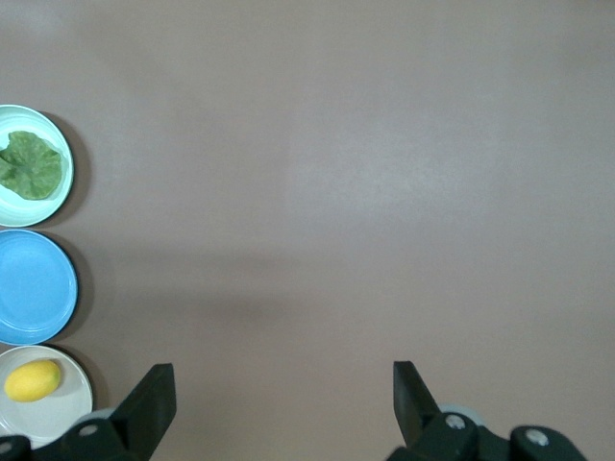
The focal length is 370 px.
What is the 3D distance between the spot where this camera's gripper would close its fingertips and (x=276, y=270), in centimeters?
45.6

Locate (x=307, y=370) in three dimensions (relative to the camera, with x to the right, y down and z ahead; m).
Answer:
(-0.005, 0.233, 0.626)

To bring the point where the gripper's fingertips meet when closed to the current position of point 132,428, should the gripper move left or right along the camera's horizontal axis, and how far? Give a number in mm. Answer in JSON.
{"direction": "left", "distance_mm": 44}

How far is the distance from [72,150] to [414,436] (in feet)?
2.26

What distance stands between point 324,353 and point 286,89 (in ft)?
1.44

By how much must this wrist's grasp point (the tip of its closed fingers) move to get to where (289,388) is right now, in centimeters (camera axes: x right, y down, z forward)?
(-2.4, 20.6, 46.5)

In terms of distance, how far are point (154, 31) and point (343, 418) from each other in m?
0.71

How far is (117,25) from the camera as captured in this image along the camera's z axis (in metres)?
0.60

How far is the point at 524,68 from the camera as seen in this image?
1.901ft

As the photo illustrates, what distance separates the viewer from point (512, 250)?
1.969 ft

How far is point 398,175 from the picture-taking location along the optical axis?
599 millimetres

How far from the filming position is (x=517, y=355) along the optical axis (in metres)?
0.61

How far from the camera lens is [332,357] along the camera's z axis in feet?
2.04

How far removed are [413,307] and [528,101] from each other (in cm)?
37.6

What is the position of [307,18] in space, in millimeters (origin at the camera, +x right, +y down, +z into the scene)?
(-5, -340, 588)

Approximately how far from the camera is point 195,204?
615 mm

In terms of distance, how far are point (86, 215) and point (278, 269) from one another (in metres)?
0.34

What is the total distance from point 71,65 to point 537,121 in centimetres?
76.0

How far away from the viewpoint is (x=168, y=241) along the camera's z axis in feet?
2.04

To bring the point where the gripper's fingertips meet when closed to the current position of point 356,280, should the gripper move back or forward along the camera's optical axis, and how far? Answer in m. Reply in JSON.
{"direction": "forward", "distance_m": 0.451}

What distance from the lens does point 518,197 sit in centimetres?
59.4

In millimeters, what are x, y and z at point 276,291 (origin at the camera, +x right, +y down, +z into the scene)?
(-56, 99, 620)
